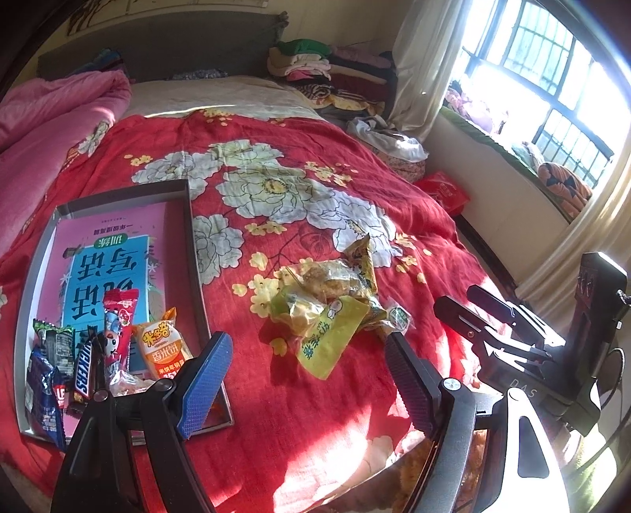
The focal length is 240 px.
Give me the depth of pixel (297,142). Round it. Tell me briefly.
=> Depth: 53cm.
Pixel (298,152): more than 93cm from the lens or not? (Y/N)
=> N.
In this image, is pixel (140,235) over 12cm away from the camera? (Y/N)
=> Y.
